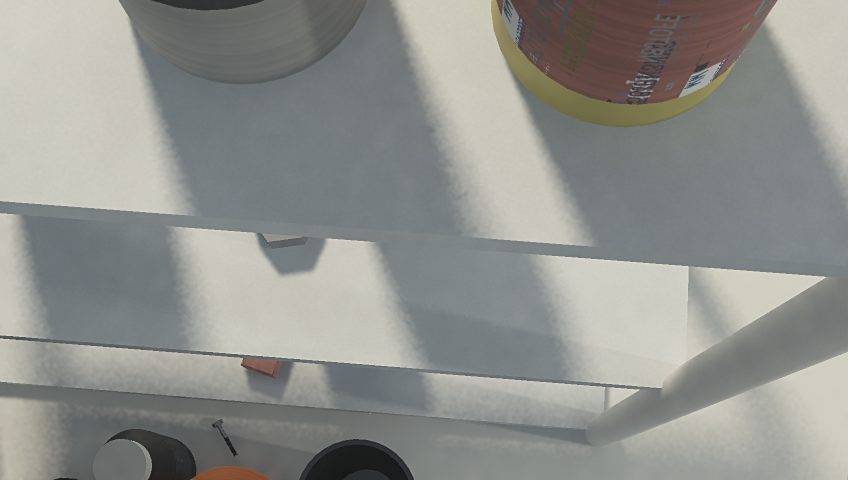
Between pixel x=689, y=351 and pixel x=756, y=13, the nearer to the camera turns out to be pixel x=756, y=13.
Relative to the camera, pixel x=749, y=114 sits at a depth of 0.26 m.
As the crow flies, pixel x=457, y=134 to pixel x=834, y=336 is 0.11 m.
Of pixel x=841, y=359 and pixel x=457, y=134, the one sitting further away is pixel x=841, y=359.
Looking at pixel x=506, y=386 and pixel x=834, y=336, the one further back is pixel x=506, y=386.
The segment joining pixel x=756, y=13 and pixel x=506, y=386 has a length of 0.54 m.
